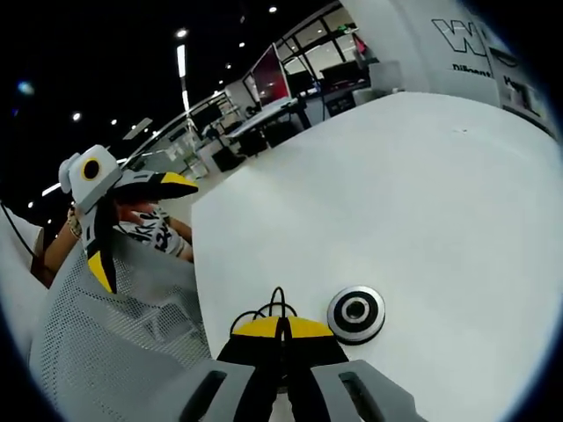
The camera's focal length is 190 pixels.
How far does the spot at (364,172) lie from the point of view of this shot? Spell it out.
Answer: Twenty-six centimetres.
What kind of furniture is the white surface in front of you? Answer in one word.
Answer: Table
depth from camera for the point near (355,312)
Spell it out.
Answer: Eleven centimetres.
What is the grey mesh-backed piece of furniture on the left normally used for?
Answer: Sitting on
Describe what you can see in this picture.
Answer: Your black, grey and yellow gripper is over a white surface with a round metal and black object and a thin black cable on it, while a person with a similar gripper is at the left in a large office-like room.
